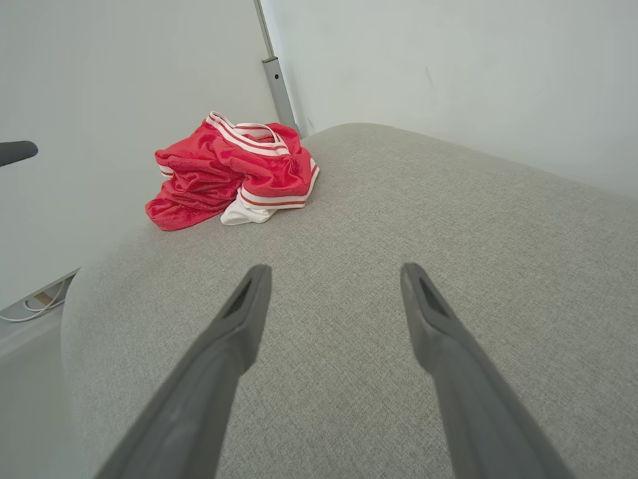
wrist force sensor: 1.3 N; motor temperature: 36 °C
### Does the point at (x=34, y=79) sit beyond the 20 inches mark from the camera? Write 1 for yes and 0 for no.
1

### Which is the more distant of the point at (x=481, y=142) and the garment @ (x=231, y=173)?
the point at (x=481, y=142)

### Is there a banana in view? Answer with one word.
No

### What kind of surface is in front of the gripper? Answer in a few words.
A grey, fabric-like surface

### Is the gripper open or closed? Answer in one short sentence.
The gripper is open.

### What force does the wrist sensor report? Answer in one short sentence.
The wrist force sensor reads 1.3 N.

